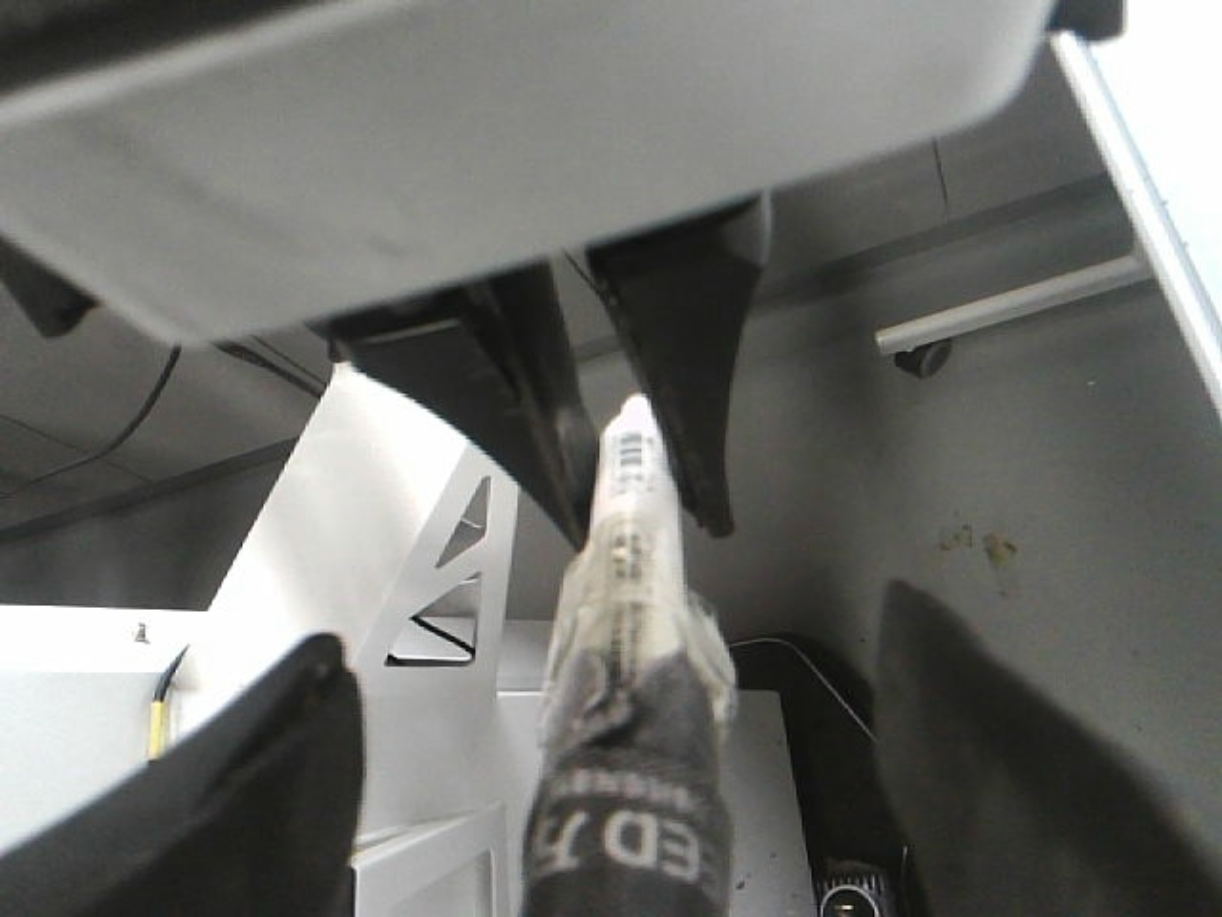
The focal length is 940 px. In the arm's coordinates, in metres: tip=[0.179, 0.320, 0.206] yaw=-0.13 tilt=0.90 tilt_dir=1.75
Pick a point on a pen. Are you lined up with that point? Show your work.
Pen: pixel (631, 537)
Spot straight below the gripper: (629, 694)
Gap right in the image ≈ -0.007 m
Gap up in the image ≈ 0.028 m
Image right, in the arm's axes = (cos(yaw), sin(yaw)) = (cos(-0.13), sin(-0.13)) = (0.992, -0.130)
Image up, in the arm's axes = (-sin(yaw), cos(yaw)) = (0.130, 0.992)
Move = gap right × image right + gap up × image up = -0.007 × (0.992, -0.130) + 0.028 × (0.130, 0.992) = (-0.003, 0.029) m
Goal = tip + move = (0.179, 0.320) + (-0.003, 0.029) = (0.176, 0.349) m
Distance to move = √((-0.003)² + 0.029²) = 0.029 m
Lined up (within 0.02 m)? 0.029 ≥ 0.02, so no
